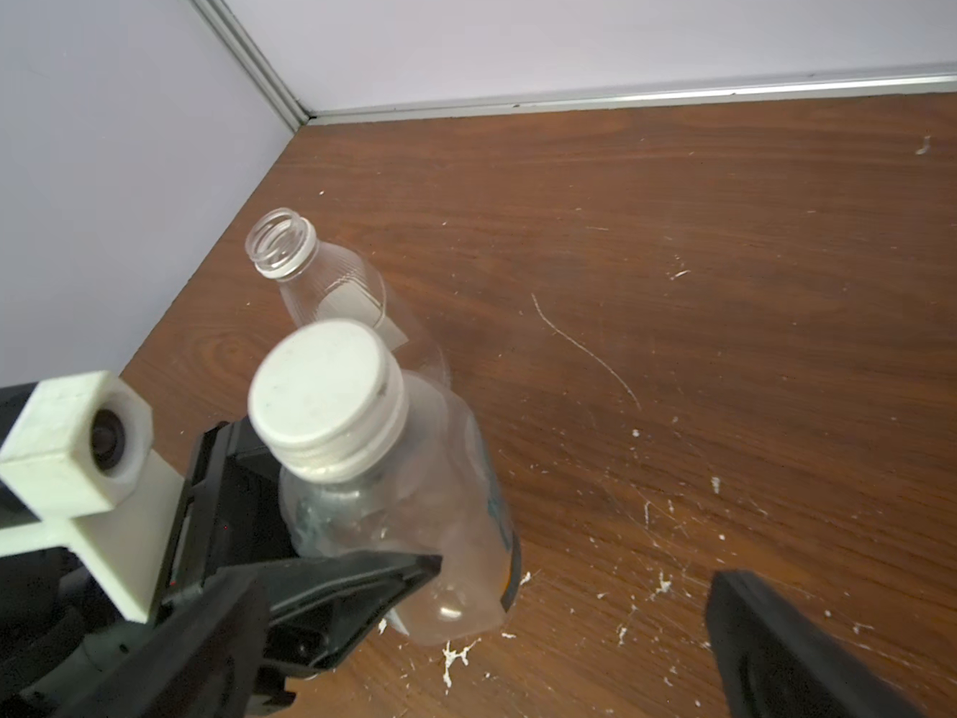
forward reach from the fingertips to the white cap seen at (329, 400) - 43 mm.
gripper-frame in-plane fingertip move to the white cap seen at (329, 400) - Left: 37 mm; up: 13 mm.
